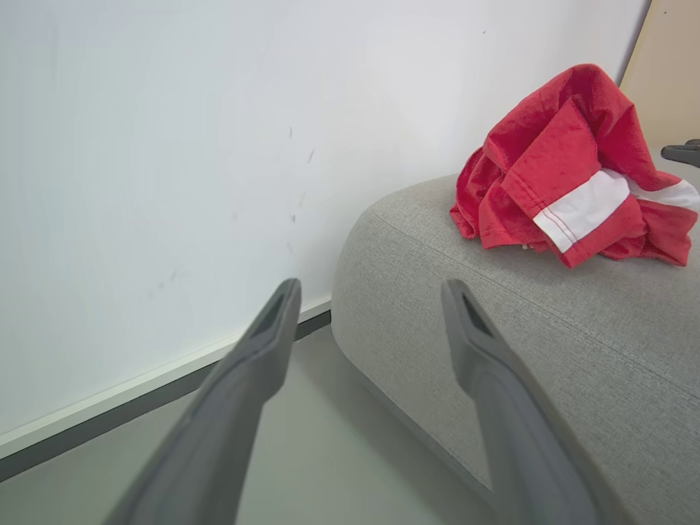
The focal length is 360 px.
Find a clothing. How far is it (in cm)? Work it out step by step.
Location: (557, 174)
Endpoints: (483, 144), (696, 190)
Apparent size = sqrt((696 - 483)^2 + (190 - 144)^2) = 218 px
Physical size: about 20.5 cm
Depth = focal length * physical size / apparent size = 360 * 20.5 / 218 = 33.9 cm
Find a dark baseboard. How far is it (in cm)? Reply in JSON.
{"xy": [120, 409], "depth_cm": 49.1}
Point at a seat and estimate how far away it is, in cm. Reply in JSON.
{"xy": [631, 350], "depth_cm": 28.7}
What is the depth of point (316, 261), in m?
0.642
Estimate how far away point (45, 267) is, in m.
0.361
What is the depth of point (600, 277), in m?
0.332
